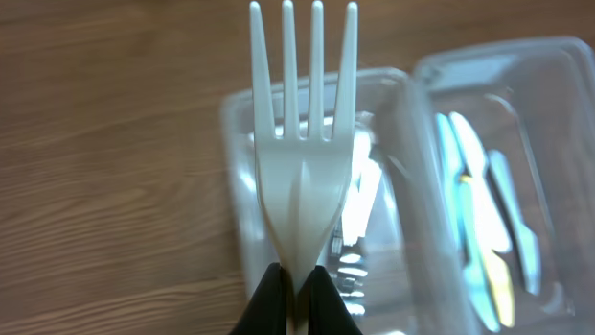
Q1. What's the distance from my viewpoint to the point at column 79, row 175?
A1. About 38.2 centimetres

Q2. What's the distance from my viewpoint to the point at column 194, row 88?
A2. About 40.3 centimetres

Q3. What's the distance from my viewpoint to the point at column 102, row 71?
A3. About 40.3 centimetres

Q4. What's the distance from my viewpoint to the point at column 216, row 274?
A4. About 36.8 centimetres

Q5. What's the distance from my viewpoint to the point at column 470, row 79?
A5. About 36.7 centimetres

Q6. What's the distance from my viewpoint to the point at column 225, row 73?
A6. About 40.7 centimetres

